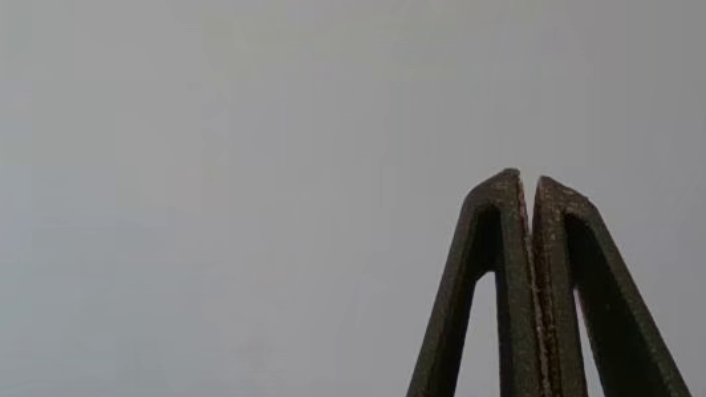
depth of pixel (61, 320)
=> 555 mm
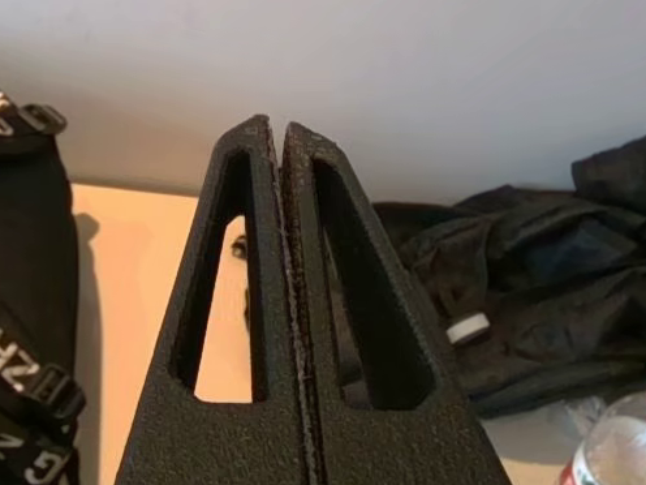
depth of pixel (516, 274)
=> 707 mm
